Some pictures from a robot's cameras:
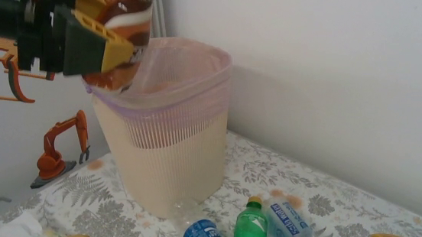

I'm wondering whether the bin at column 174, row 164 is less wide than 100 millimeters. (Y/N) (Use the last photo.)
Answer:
N
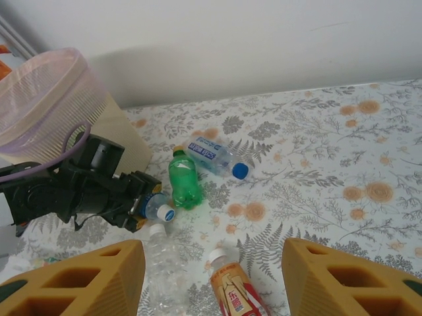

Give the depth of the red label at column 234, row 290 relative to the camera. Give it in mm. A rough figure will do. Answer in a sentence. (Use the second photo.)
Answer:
The depth of the red label at column 234, row 290 is 377 millimeters.
